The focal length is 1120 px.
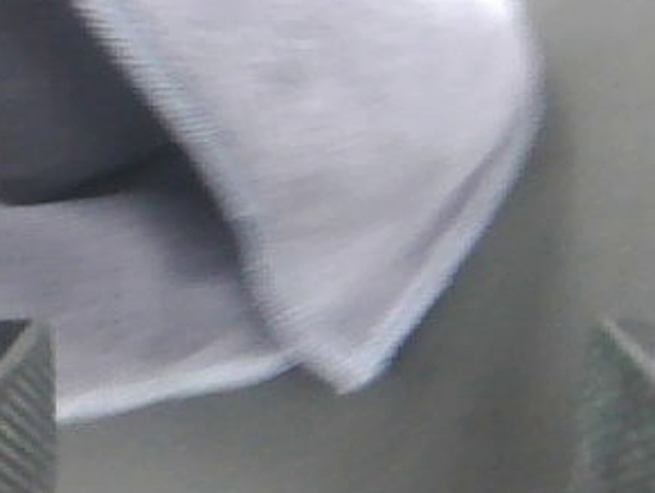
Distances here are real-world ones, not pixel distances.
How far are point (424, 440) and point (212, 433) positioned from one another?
0.049 metres

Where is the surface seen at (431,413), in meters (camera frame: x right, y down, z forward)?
(0.023, 0.037, 0.260)

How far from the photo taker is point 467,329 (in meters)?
0.272

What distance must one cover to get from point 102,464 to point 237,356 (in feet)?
0.128

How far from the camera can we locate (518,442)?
0.825 ft

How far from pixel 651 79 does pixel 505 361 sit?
0.099 m

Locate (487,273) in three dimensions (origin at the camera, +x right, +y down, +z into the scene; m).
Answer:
(0.039, 0.006, 0.280)

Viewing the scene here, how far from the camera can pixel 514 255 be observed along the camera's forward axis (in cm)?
28.2

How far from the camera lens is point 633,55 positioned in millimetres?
318

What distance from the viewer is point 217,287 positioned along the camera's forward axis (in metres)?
0.280

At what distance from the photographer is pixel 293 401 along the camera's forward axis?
0.269 m

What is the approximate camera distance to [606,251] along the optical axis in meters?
0.278

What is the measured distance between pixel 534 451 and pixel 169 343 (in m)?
0.089

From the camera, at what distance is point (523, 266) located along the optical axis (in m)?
0.280

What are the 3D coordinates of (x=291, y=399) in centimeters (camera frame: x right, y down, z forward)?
(-0.8, 3.5, 26.9)

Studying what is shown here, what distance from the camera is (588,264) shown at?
0.277 meters
